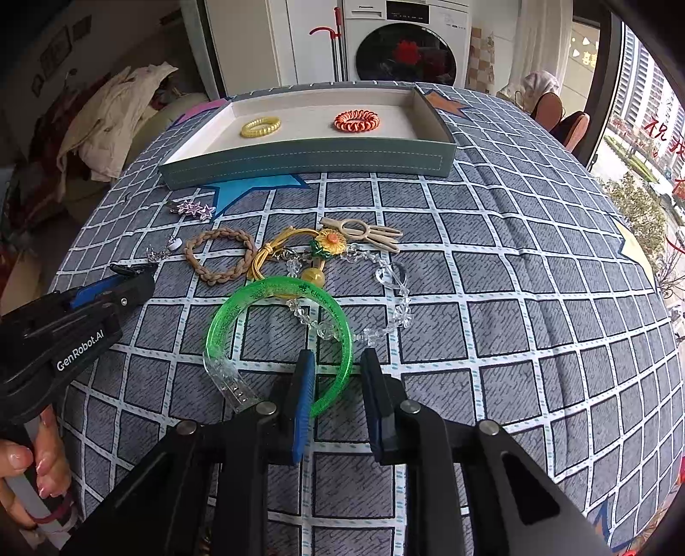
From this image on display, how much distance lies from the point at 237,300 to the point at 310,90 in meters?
0.347

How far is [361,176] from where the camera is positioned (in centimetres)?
21.3

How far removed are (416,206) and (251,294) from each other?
13.6 centimetres

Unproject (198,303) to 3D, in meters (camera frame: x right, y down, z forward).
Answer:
(-0.089, 0.008, 0.155)

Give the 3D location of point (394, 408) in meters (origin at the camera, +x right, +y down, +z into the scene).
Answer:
(0.018, 0.036, 0.075)

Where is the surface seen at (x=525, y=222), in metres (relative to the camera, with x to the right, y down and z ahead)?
(0.160, -0.059, 0.175)

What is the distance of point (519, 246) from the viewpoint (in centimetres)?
16.3

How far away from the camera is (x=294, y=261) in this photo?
0.159m

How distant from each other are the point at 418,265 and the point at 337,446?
0.114 meters

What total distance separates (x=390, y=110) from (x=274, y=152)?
0.212 m

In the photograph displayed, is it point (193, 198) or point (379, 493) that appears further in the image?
point (193, 198)

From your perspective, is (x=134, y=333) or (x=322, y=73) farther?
(x=322, y=73)

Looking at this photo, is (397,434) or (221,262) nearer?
(397,434)

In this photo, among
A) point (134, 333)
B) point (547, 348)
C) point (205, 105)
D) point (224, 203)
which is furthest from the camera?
point (205, 105)

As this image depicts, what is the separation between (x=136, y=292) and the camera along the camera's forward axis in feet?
0.452

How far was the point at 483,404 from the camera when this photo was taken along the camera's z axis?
0.362ft

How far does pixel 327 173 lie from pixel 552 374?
233mm

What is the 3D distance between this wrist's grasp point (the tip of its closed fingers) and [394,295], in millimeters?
52

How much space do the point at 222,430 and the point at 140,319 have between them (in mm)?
141

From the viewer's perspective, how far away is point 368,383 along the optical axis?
0.090 meters

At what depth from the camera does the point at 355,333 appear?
0.138 meters

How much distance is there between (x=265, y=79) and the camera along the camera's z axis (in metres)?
0.808

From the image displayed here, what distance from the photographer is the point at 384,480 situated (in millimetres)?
97

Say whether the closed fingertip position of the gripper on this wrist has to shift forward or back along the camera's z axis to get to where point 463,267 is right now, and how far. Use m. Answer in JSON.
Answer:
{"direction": "forward", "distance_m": 0.025}

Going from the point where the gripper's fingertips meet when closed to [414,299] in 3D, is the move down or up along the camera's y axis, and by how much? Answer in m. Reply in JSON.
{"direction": "up", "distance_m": 0.032}

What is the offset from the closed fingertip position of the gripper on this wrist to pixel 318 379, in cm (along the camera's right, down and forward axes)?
(-0.9, 0.7, -0.3)

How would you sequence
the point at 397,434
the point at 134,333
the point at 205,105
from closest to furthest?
the point at 397,434, the point at 134,333, the point at 205,105
